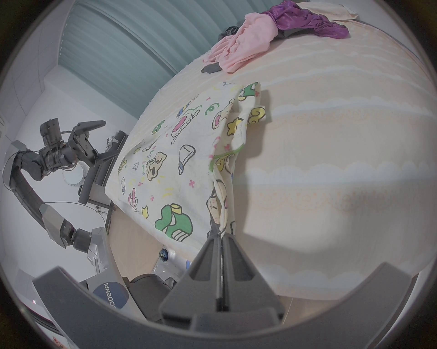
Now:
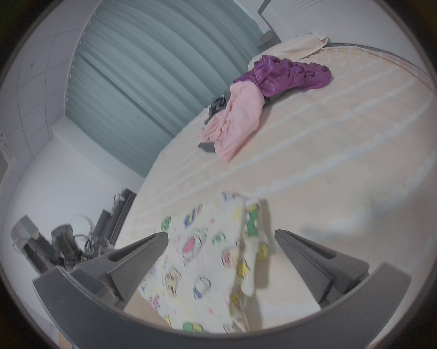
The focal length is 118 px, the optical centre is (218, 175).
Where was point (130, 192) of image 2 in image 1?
[124, 134]
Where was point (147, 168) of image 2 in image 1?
[142, 110]
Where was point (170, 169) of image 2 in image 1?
[168, 97]
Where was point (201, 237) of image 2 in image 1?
[193, 113]
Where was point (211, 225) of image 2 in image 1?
[206, 102]
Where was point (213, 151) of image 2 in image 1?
[217, 69]
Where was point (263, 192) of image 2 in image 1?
[263, 85]
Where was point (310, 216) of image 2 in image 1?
[308, 96]
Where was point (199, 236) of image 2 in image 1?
[191, 113]
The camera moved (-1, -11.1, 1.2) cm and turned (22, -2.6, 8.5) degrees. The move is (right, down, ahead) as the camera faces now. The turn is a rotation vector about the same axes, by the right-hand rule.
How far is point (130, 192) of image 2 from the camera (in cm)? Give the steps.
Match in image 1: (124, 134)
Lens distortion: too large to triangulate
Depth by eye: about 220.2 cm
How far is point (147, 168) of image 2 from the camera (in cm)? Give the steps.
Match in image 1: (142, 110)
Lens distortion: too large to triangulate
Depth by eye: about 231.7 cm
